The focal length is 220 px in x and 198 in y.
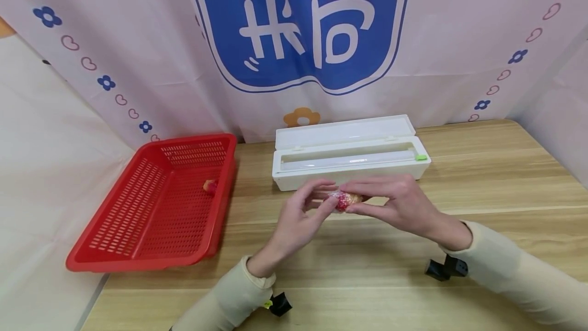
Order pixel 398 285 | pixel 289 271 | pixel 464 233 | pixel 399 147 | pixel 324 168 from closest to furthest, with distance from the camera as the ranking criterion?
pixel 464 233
pixel 398 285
pixel 289 271
pixel 324 168
pixel 399 147

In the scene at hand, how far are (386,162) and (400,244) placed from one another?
0.184 meters

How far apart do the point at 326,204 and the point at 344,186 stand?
4.0 centimetres

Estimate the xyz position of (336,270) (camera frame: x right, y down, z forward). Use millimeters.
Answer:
(66, 218, 414)

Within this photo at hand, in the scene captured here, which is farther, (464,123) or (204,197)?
(464,123)

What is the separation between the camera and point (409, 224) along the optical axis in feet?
0.955

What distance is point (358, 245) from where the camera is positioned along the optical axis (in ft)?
1.448

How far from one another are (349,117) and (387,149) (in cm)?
15.8

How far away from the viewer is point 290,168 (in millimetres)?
509

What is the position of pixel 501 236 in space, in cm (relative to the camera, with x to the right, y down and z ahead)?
(26.1, 10.1, 28.7)

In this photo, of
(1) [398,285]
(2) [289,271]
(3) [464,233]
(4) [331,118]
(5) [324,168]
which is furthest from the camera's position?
(4) [331,118]

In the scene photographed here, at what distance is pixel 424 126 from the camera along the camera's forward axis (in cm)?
64.3

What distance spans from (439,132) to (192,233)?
710mm

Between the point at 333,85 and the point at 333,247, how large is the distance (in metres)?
0.406

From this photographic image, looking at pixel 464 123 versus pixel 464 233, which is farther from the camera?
pixel 464 123

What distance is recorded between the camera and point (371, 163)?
47.9cm

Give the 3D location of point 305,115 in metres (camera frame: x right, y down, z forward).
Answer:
(0.013, -0.155, 0.604)

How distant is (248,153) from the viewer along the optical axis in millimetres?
661

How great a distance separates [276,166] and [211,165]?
0.714 feet

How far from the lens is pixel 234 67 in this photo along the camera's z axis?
0.473 m

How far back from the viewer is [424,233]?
293 mm

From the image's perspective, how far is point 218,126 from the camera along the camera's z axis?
2.023 ft

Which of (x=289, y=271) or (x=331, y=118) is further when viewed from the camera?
(x=331, y=118)
